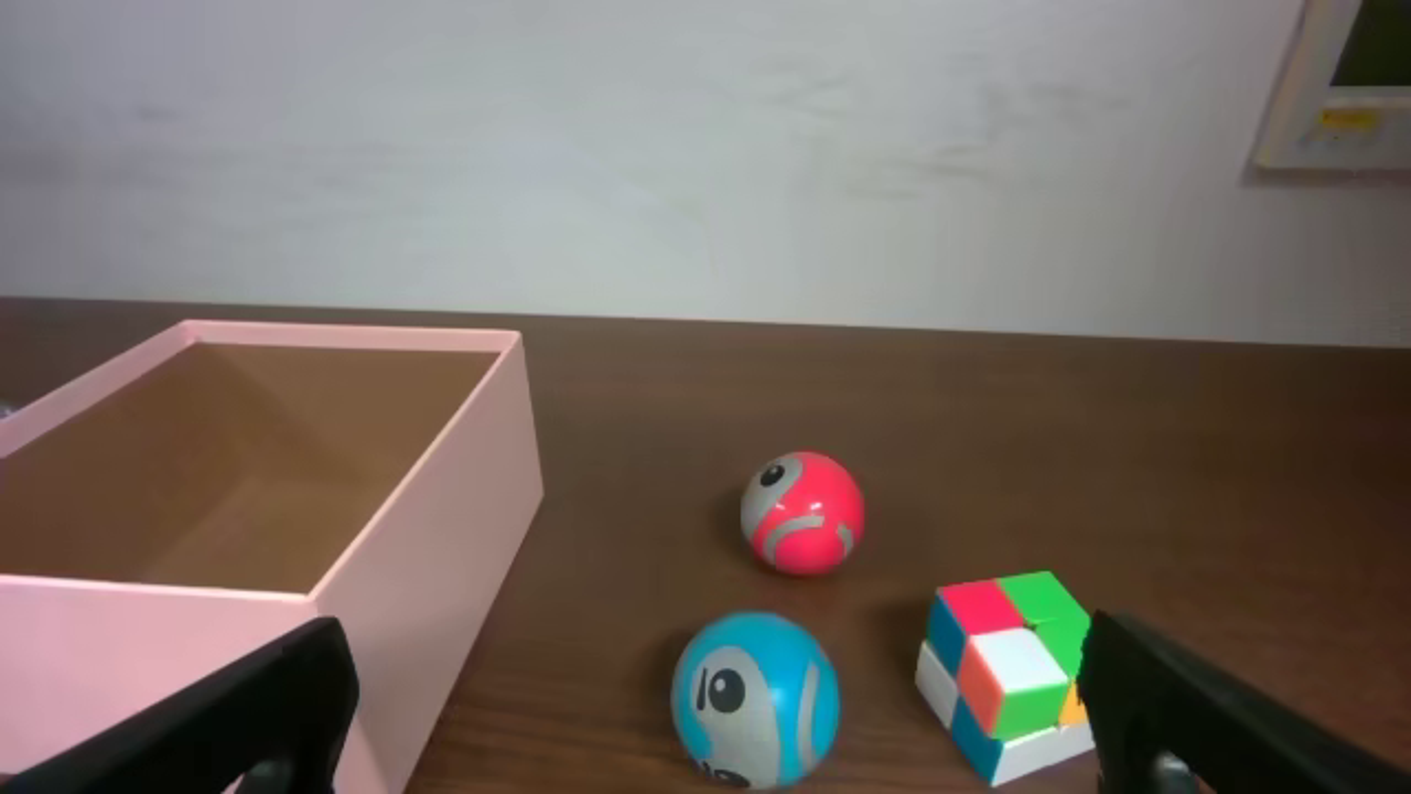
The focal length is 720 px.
(1) i wonder if the red ball located at [803, 512] is wider than 8 cm
A) No
B) Yes
Solution: A
(2) depth check: the red ball located at [803, 512] vs the blue ball located at [752, 695], which is farther
A) the red ball
B) the blue ball
Solution: A
(3) I need the actual distance from the red ball located at [803, 512] to the colour cube located at [1008, 671], not the on-screen one.
A) 11.0 cm
B) 17.4 cm
Solution: A
